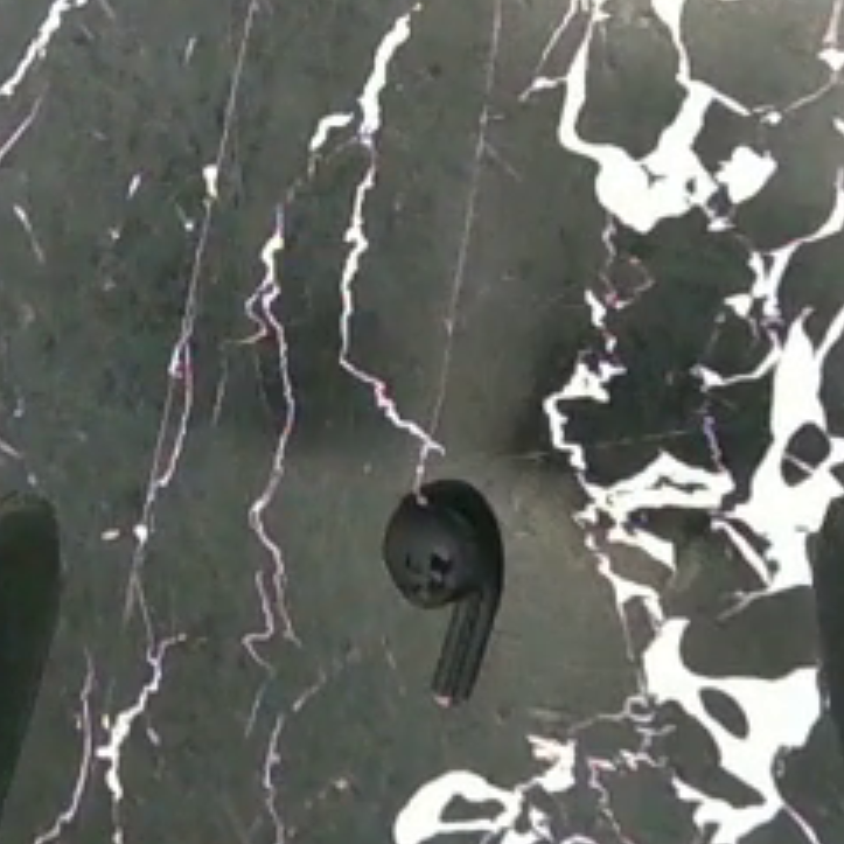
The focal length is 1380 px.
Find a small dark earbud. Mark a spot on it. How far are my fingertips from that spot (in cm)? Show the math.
Where the fingertips would meet: pixel (435, 518), depth ≈ 14.9 cm
Small dark earbud: pixel (443, 541), depth ≈ 21.0 cm
Forward = object depth - fingertip depth = 21.0 - 14.9 = 6.1 cm
Right of the fingertips ≈ -0.2 cm
Down from the fingertips ≈ 1.0 cm
Straight-line distance = √(forward² + right² + down²) = √(6.1² + (-0.2)² + 1.0²) = 6.2 cm
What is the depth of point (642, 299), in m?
0.20
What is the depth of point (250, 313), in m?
0.21
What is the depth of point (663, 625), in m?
0.21
